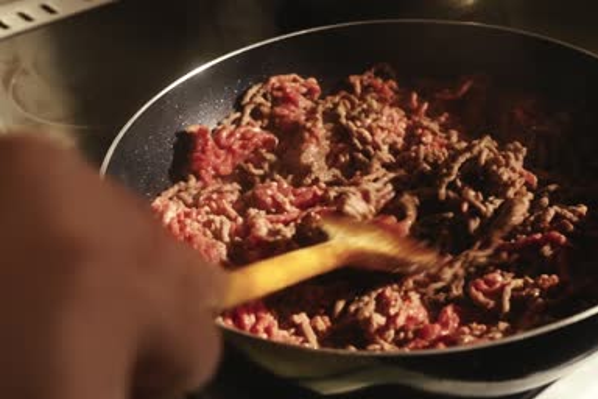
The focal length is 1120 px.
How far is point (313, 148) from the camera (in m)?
0.643
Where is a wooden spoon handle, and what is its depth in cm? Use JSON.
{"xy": [282, 271], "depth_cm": 47.3}
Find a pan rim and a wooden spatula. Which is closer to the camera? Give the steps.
Pan rim: at (516, 337), depth ≈ 42.5 cm
Wooden spatula: at (329, 259), depth ≈ 51.4 cm
Compare the depths: 42.5 < 51.4
Closer: pan rim
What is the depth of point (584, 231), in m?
0.577
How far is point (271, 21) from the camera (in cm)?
76.4
